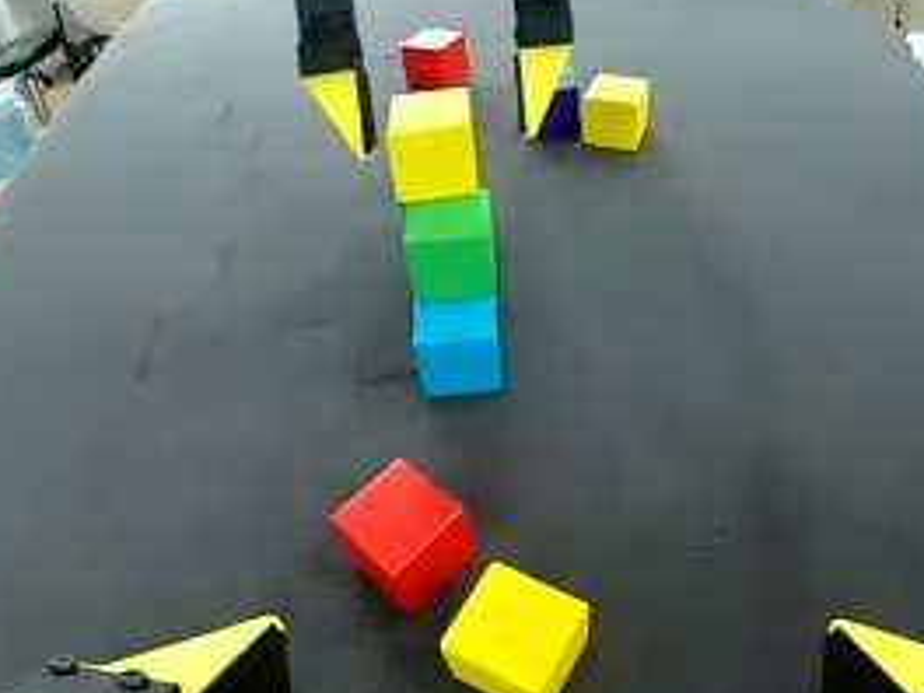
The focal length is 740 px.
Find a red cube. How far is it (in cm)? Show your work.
Location: (400, 533)
Edge pixels: (360, 486), (454, 580)
Size in the image = √((454 − 360)² + (580 − 486)²) = 133 px
Actual size ≈ 4.2 cm
Distance = focal length × actual size ÷ size in the image = 740 × 4.2 ÷ 133 = 23.4 cm
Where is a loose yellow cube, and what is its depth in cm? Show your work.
Location: (519, 635)
Edge pixels: (460, 608), (571, 668)
Size in the image = √((571 − 460)² + (668 − 608)²) = 126 px
Actual size ≈ 3.5 cm
Distance = focal length × actual size ÷ size in the image = 740 × 3.5 ÷ 126 = 20.6 cm
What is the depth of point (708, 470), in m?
0.26
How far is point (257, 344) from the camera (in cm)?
30.5
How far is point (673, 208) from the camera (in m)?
0.36
